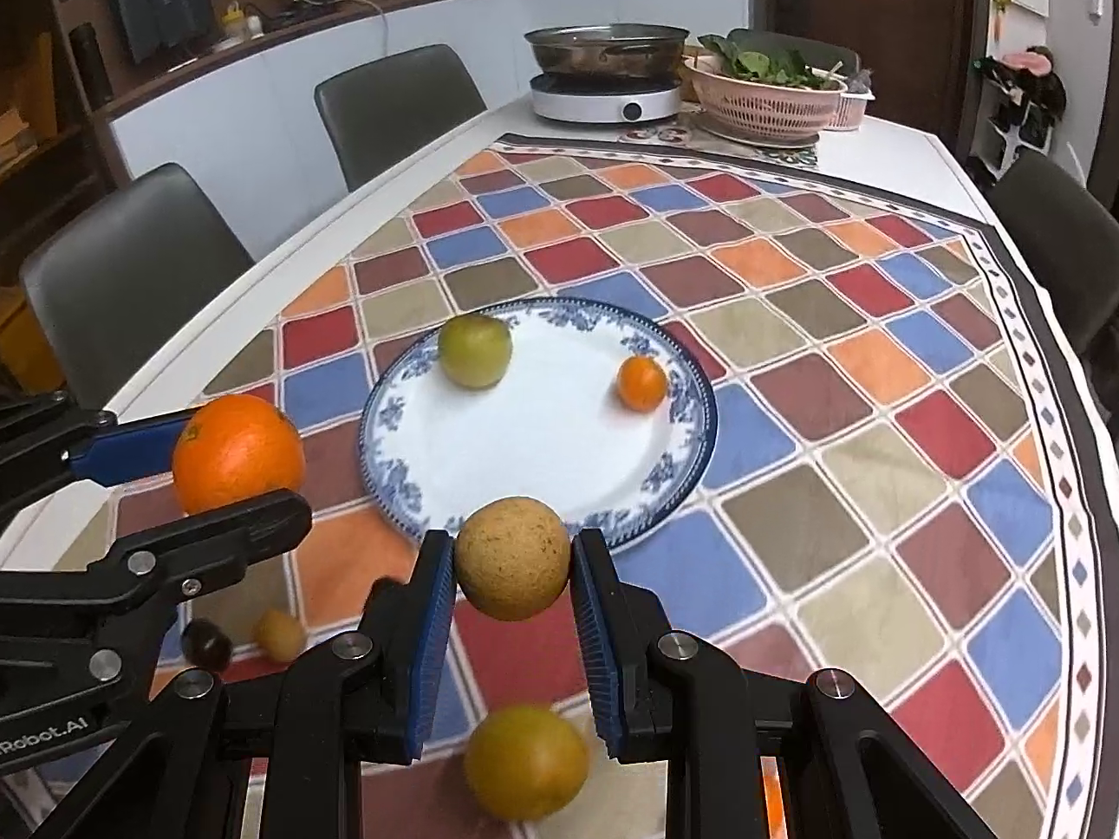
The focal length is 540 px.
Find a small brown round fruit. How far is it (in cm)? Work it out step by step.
Location: (511, 546)
Edges: (512, 497), (512, 621)
Size in pixels = 621 - 497 = 124 px
Physical size: about 2.7 cm
Distance = focal length * physical size / size in pixels = 540 * 2.7 / 124 = 11.8 cm
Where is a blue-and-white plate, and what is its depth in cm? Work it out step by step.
Location: (555, 436)
Edges: (363, 412), (716, 429)
Size in pixels = sqrt((716 - 363)^2 + (429 - 412)^2) = 353 px
Physical size: about 21.8 cm
Distance = focal length * physical size / size in pixels = 540 * 21.8 / 353 = 33.3 cm
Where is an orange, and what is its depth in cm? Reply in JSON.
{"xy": [237, 448], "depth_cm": 12.3}
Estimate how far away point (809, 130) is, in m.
0.58
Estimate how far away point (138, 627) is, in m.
0.08
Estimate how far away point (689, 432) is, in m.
0.29
